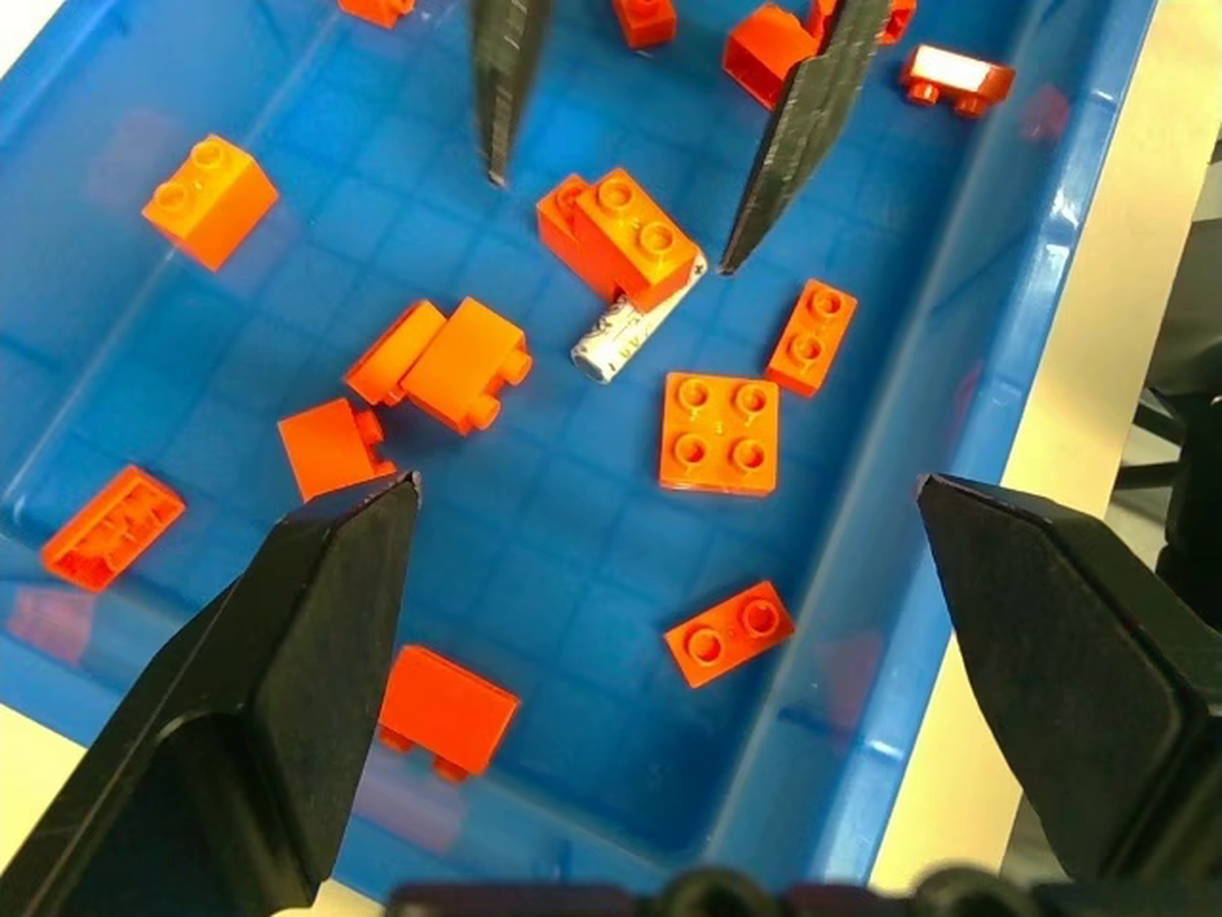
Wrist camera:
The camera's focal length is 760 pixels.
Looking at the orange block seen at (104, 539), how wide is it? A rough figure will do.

2cm.

